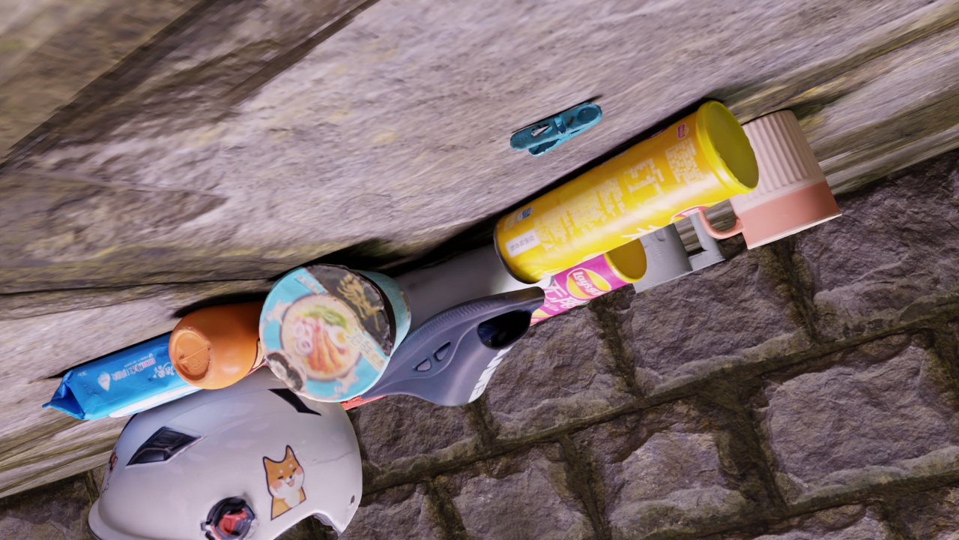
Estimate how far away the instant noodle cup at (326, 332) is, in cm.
59.3
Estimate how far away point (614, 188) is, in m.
0.519
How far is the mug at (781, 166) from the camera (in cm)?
64.3
